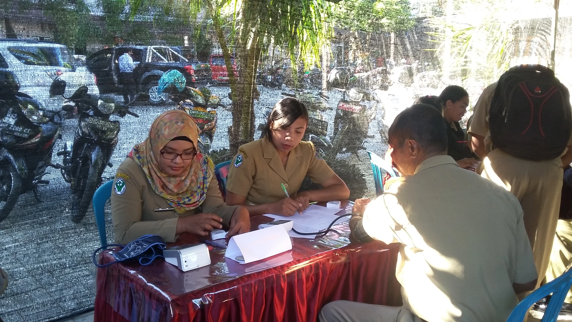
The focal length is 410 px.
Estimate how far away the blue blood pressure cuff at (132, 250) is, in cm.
145.7
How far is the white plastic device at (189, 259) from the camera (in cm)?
139.4
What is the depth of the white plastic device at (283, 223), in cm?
183.8
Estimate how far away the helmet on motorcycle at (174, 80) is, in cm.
253.5
